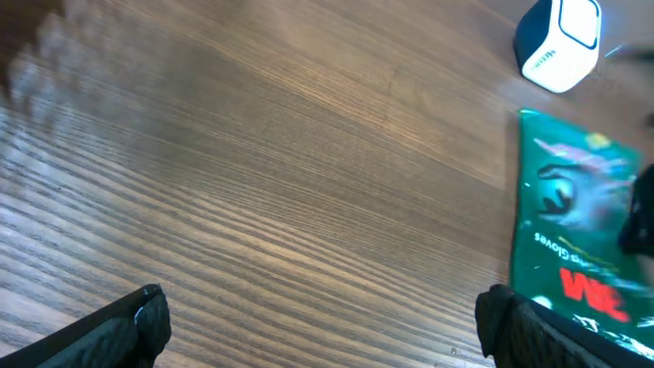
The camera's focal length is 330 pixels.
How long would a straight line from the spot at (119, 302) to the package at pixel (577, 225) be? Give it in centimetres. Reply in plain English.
distance from the spot at (119, 302) to the package at pixel (577, 225) is roughly 40.9cm
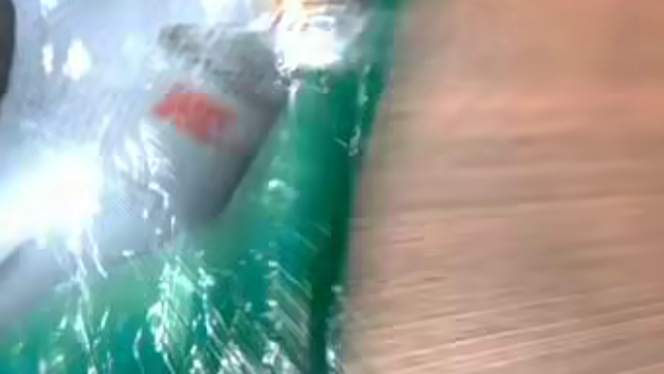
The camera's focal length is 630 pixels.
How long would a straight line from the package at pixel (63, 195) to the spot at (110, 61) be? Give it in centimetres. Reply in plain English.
distance from the package at pixel (63, 195) to the spot at (110, 61) is roughly 2.6cm
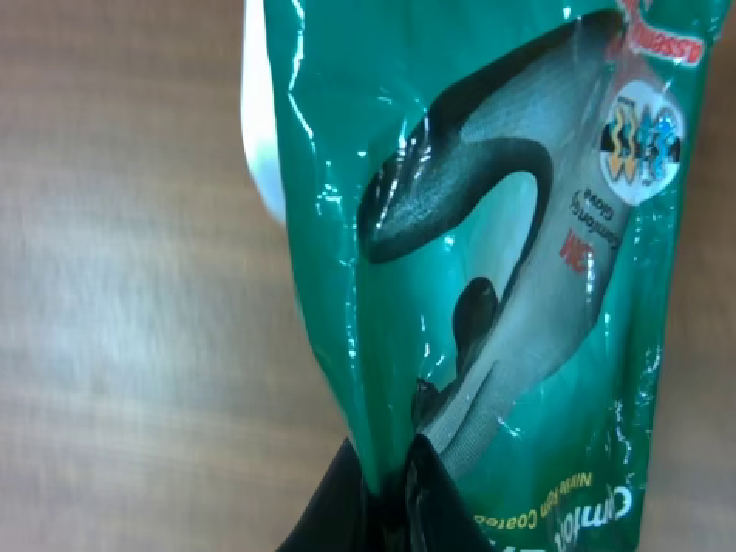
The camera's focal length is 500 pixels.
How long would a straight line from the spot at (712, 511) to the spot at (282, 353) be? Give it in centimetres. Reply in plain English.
distance from the spot at (712, 511) to the spot at (282, 353) is roughly 16.8cm
